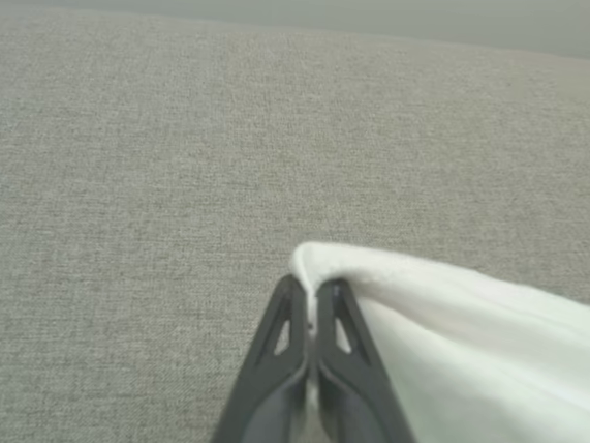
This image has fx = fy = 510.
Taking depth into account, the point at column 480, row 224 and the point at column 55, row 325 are 17.8 centimeters apart.
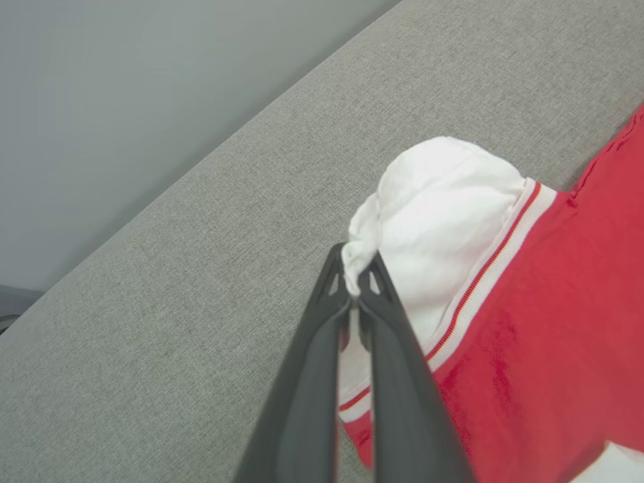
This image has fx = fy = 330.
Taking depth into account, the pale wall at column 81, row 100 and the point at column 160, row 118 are 8.7 centimeters apart.
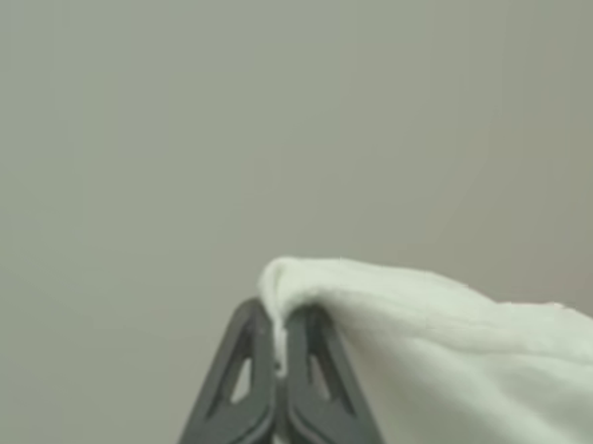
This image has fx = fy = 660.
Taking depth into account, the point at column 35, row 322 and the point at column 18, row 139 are 10.9 centimeters apart.
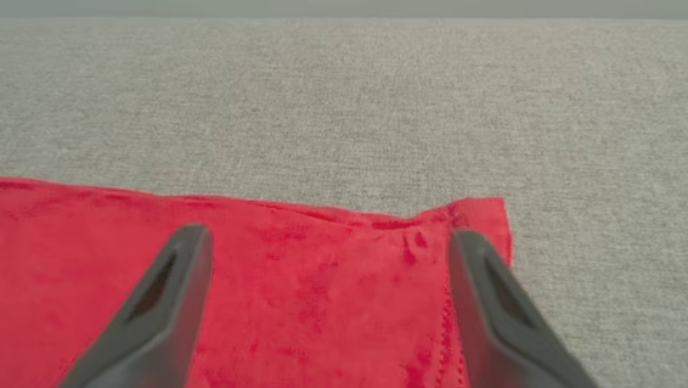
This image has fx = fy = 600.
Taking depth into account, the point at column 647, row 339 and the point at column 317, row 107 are 14.9 centimeters apart.
